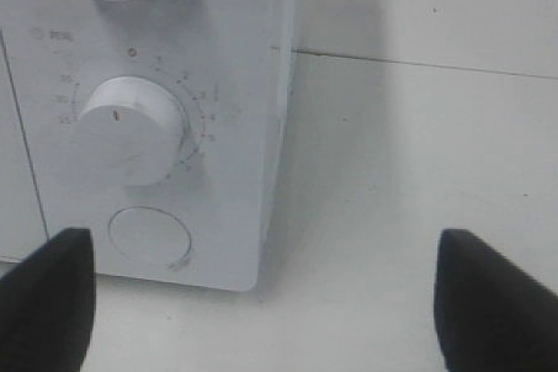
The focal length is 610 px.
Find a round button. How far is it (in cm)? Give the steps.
Location: (150, 238)
Edges: (109, 229), (190, 244)
Size in pixels = sqrt((190 - 109)^2 + (244 - 229)^2) = 82 px
Real size: about 3.5 cm
Distance = focal length * real size / size in pixels = 610 * 3.5 / 82 = 26.0 cm
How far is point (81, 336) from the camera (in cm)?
11.1
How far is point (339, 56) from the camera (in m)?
0.493
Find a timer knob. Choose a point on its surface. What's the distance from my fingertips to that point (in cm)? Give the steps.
Where the fingertips would meet: at (268, 270), depth: about 12.0 cm
Timer knob: at (127, 131), depth: about 20.8 cm
Forward = object depth - fingertip depth = 20.8 - 12.0 = 8.8 cm
Right of the fingertips: about -4.7 cm
Down from the fingertips: about -2.4 cm
Distance = sqrt(forward^2 + right^2 + down^2) = sqrt(8.8^2 + (-4.7)^2 + (-2.4)^2) = 10.3 cm
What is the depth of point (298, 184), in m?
0.364
